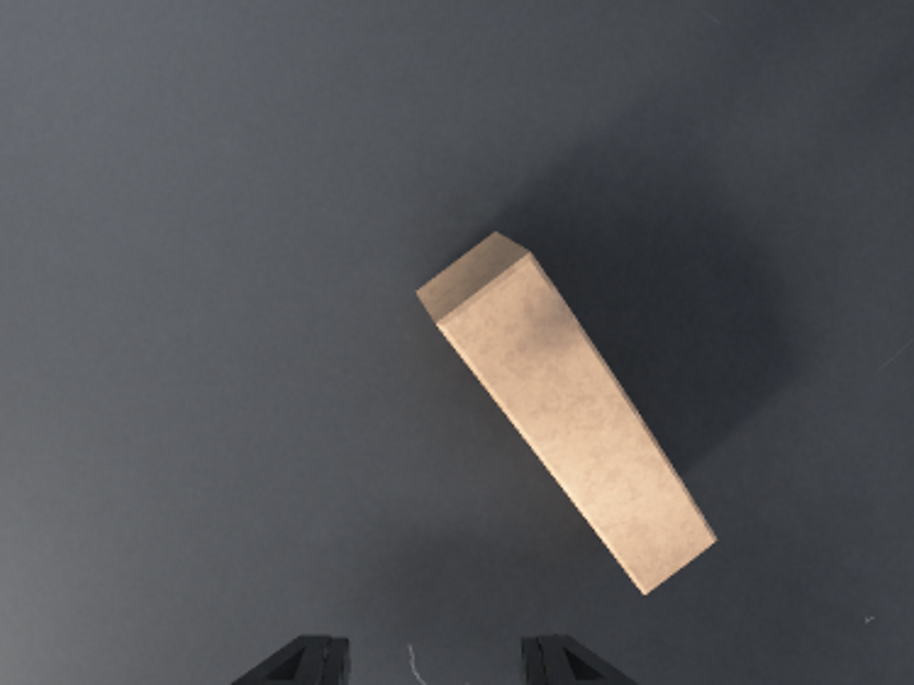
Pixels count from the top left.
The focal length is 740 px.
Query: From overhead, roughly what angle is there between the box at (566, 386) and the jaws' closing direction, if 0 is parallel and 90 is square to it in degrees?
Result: 53°
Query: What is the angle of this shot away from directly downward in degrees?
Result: 20°
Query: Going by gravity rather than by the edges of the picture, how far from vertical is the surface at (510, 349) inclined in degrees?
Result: 90°
